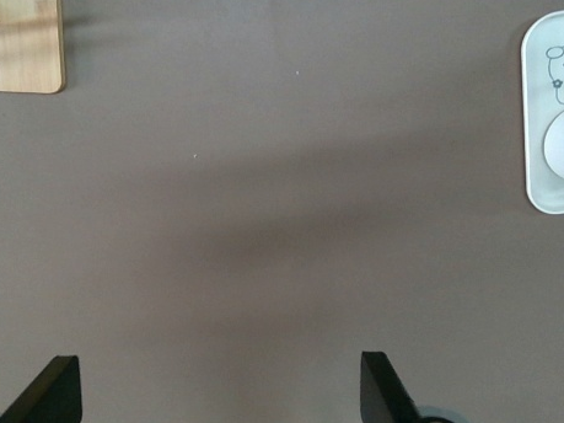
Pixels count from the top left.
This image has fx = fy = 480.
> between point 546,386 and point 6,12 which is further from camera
point 546,386
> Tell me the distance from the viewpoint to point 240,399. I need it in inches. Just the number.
24.8
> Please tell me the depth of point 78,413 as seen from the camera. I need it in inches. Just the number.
5.9
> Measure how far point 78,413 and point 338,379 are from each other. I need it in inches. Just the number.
20.2
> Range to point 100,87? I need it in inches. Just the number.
19.9
